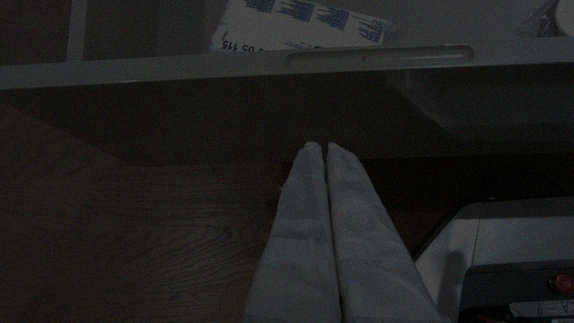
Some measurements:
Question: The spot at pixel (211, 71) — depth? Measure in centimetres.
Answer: 27.6

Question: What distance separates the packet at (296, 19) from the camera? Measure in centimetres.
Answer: 48.1

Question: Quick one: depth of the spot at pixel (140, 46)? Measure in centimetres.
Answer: 47.3

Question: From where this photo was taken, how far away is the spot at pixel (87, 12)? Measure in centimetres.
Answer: 35.6

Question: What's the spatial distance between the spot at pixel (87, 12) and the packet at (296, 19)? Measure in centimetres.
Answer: 22.8

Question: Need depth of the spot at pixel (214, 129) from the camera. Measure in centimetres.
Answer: 36.7

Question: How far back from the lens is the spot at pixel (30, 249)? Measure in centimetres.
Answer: 89.1

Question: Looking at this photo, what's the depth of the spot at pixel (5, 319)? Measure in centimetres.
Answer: 85.7

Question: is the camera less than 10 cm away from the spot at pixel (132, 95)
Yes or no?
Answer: no

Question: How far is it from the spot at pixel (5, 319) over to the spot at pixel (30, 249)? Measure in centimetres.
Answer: 15.4

